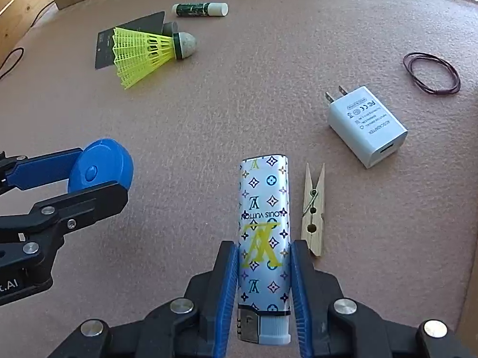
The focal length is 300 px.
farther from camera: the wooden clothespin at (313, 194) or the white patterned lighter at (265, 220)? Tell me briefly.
My answer is the wooden clothespin.

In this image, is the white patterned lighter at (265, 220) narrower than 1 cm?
nope

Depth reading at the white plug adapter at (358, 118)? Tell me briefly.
It's roughly 18.4 cm from the lens.

